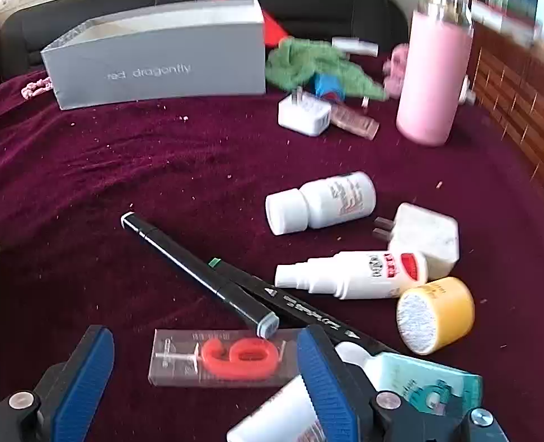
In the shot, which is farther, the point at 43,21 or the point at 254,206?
the point at 43,21

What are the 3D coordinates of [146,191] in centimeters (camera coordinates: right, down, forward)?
(-10.3, -2.5, 27.2)

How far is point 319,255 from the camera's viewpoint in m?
0.23

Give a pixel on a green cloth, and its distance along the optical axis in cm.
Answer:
(310, 65), 43.3 cm

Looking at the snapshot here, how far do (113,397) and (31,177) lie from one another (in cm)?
25.2

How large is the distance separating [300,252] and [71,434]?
0.618ft

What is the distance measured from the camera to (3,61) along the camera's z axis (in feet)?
3.54

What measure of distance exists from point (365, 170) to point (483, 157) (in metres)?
0.17

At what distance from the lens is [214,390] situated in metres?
0.16

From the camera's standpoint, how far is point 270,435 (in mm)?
123

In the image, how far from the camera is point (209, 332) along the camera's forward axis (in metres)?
0.18

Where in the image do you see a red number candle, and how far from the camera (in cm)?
[221, 357], 17.0 cm

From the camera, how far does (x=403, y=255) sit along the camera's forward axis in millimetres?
203

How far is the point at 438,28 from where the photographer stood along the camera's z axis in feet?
0.87

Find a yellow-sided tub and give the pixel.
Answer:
[436,315]

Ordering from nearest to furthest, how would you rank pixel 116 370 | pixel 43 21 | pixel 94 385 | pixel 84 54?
pixel 94 385 → pixel 116 370 → pixel 84 54 → pixel 43 21

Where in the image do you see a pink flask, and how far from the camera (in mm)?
(434,85), 305 mm

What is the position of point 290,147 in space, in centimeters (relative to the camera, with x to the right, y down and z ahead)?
(1.9, -7.0, 32.5)

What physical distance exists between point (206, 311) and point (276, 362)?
0.06 m

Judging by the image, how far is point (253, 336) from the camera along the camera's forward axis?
6.96 inches

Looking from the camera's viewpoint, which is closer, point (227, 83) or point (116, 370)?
point (116, 370)

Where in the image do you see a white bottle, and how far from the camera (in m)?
(277, 429), 0.125 m

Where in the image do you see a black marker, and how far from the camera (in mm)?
[198,273], 196 mm
